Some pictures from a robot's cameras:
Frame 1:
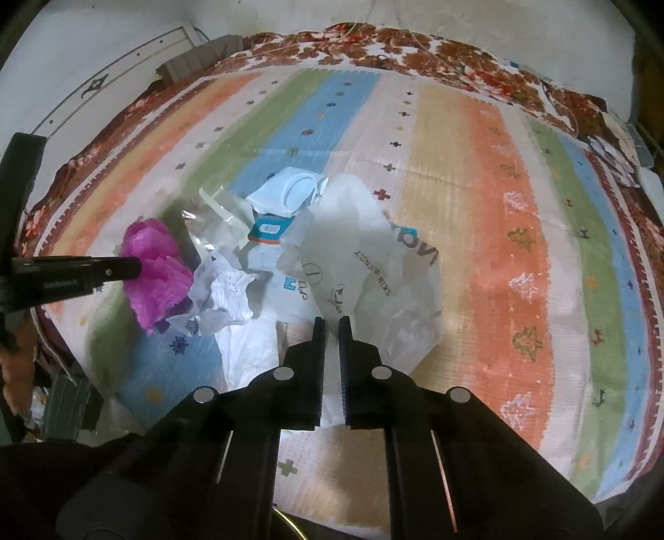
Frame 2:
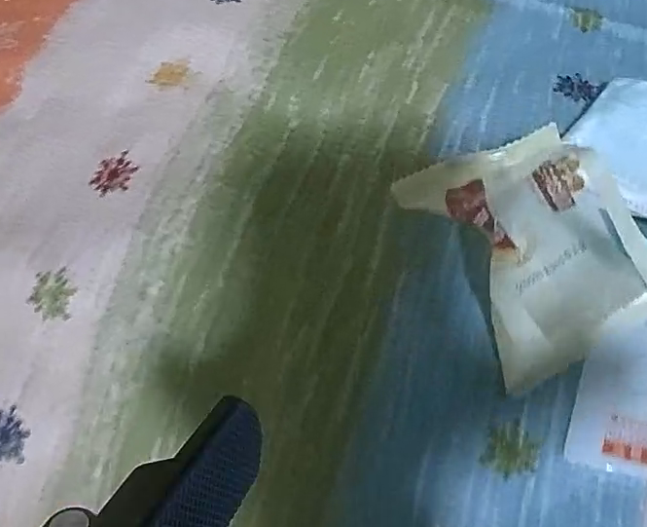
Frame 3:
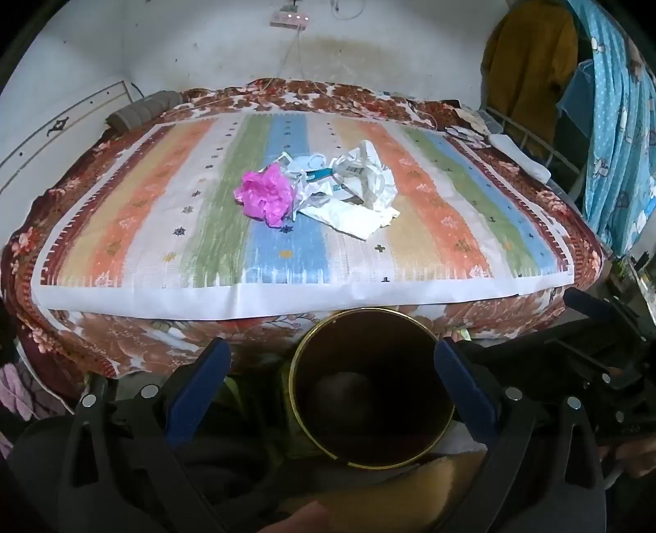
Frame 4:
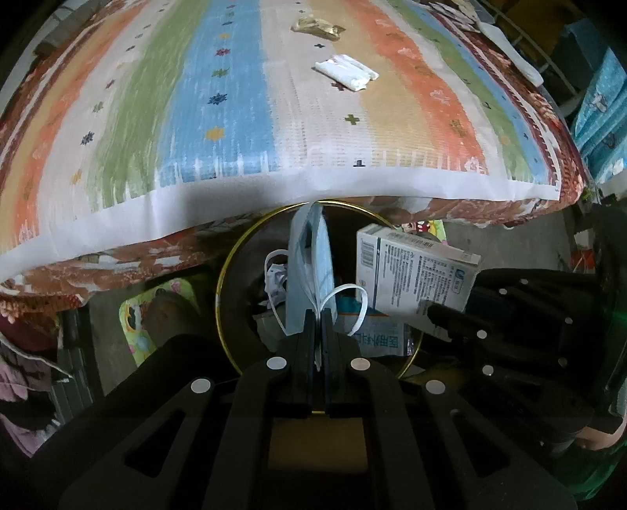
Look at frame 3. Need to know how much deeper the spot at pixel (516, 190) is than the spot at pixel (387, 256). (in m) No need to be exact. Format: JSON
{"estimate_m": 0.31}

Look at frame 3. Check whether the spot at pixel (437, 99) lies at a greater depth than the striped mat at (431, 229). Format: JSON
{"estimate": true}

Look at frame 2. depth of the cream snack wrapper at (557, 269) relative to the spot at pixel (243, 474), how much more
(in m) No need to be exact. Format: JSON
{"estimate_m": 0.07}

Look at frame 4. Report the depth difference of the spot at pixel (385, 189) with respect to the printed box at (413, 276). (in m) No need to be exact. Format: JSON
{"estimate_m": 0.10}

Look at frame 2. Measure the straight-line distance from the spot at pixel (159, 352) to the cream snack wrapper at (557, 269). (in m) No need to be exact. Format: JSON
{"estimate_m": 0.15}

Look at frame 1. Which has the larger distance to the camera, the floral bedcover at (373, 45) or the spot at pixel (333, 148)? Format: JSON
{"estimate": "floral bedcover at (373, 45)"}

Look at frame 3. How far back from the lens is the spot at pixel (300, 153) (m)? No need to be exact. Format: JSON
{"estimate_m": 0.60}

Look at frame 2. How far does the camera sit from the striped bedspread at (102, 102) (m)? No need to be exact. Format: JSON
{"estimate_m": 0.27}

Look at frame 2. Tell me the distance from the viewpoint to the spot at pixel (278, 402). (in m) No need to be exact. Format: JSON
{"estimate_m": 0.21}

